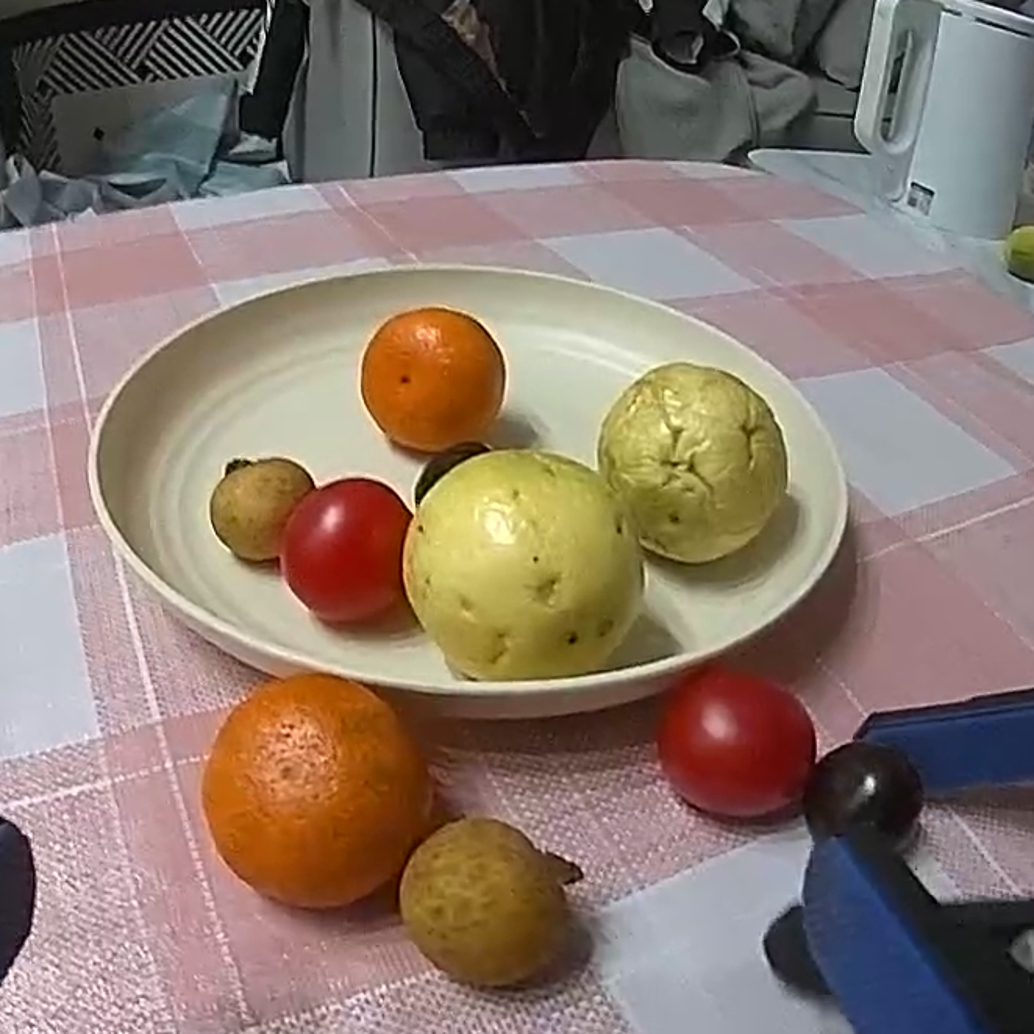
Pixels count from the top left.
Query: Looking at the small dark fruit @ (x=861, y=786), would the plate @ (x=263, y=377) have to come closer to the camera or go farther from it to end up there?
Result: closer
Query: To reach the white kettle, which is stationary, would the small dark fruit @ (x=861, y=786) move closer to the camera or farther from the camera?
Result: farther
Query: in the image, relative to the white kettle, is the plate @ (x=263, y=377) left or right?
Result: left
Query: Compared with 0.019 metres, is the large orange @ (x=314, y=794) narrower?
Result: no
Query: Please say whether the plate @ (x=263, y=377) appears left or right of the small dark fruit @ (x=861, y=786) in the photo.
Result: left
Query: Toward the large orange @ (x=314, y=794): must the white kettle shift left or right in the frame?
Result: left
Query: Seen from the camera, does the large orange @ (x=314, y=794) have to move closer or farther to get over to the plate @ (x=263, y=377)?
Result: farther
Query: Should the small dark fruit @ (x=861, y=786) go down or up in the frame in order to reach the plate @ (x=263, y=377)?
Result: up
